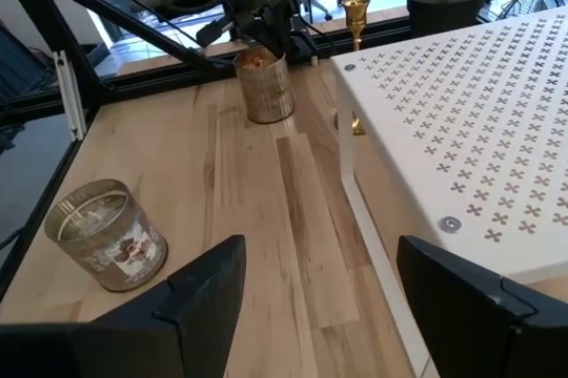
Q: Before the grasp: does the ribbed metal can located at (98, 226) fit within a 5 inches grip aperture? Return a boolean.
A: True
Q: What's the biggest dimension of the ribbed metal can located at (98, 226), in inches? Leave out the unit.
A: 4.5
